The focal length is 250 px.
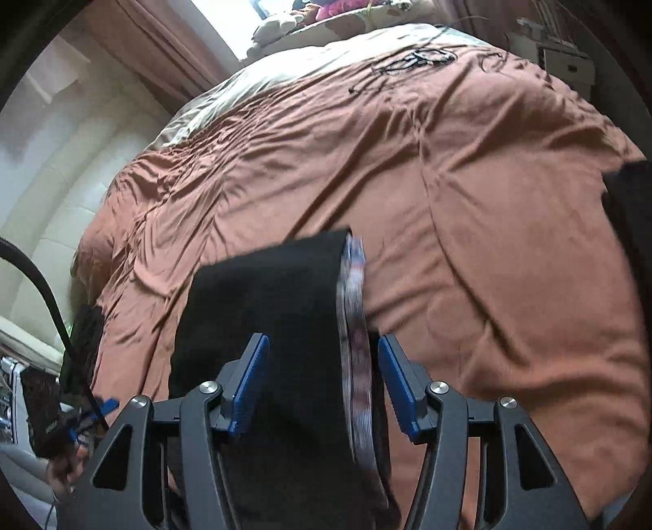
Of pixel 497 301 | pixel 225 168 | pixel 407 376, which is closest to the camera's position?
pixel 407 376

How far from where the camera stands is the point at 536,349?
0.505ft

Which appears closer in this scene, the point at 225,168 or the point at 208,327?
the point at 208,327

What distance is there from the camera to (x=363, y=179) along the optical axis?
324 mm

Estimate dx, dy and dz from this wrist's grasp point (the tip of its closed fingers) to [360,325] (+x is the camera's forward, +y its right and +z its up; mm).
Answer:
(73, 29, -1)

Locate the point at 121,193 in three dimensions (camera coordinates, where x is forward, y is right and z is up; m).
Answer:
(0.762, -0.813, 0.344)

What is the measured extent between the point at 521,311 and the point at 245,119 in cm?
85.6

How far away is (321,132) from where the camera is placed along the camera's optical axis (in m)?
0.41

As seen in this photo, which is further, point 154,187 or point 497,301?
point 154,187

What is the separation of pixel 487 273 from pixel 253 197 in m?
0.37

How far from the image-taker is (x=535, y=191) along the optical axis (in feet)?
0.69

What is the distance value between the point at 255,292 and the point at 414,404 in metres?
0.20

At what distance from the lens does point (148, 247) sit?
1.865 ft

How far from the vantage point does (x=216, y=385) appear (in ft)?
0.25

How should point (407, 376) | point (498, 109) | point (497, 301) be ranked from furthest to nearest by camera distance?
point (498, 109) > point (497, 301) > point (407, 376)

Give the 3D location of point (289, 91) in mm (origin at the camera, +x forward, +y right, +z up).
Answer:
(631, -100, 571)

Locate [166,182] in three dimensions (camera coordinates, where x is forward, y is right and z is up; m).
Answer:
(0.724, -0.534, 0.330)

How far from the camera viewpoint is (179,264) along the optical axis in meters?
0.44

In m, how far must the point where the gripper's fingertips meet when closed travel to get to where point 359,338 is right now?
0.07

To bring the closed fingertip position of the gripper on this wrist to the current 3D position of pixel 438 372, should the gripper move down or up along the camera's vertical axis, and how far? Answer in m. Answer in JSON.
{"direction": "down", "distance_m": 0.038}

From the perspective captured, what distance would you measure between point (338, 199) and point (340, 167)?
64mm

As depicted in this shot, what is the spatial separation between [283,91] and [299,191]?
0.54 meters

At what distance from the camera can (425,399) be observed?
73mm

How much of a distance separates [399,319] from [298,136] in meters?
0.39

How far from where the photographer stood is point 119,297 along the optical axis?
55.5 cm

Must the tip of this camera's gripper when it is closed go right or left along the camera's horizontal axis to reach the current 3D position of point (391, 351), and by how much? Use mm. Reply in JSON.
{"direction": "right", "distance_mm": 28}

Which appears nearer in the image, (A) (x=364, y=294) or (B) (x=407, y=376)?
(B) (x=407, y=376)
